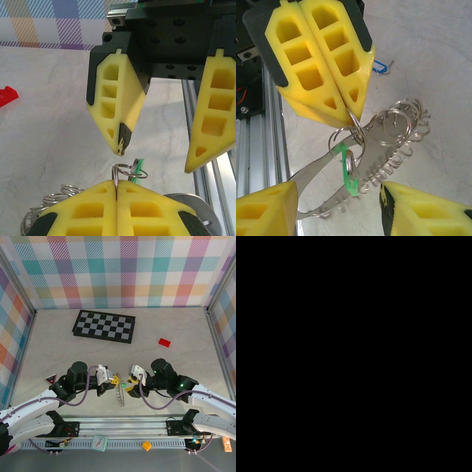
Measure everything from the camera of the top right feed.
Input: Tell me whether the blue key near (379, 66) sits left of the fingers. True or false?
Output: False.
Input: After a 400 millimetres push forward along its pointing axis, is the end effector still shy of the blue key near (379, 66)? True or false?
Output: False.
